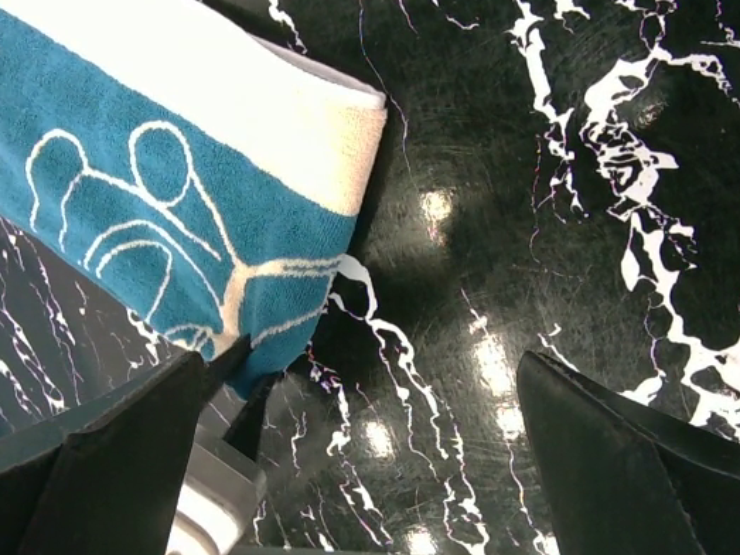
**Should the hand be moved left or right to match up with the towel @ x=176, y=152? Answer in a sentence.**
I'd say left.

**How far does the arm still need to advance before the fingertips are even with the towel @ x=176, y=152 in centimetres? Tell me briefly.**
Roughly 15.8 centimeters ahead of the tips.

